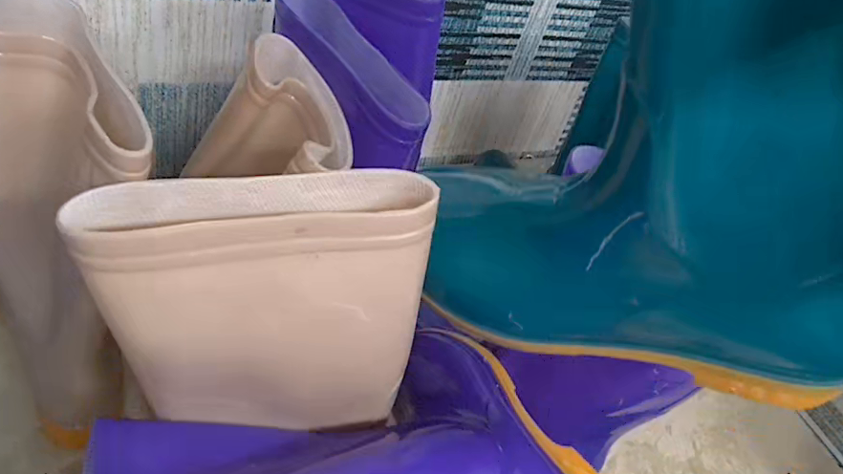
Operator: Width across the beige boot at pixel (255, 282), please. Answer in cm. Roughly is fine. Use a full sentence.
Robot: Side to side, the width of the beige boot at pixel (255, 282) is about 15 centimetres.
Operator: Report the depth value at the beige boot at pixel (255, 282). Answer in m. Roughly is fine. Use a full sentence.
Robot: Relative to the camera, the beige boot at pixel (255, 282) sits at a depth of 0.30 metres.
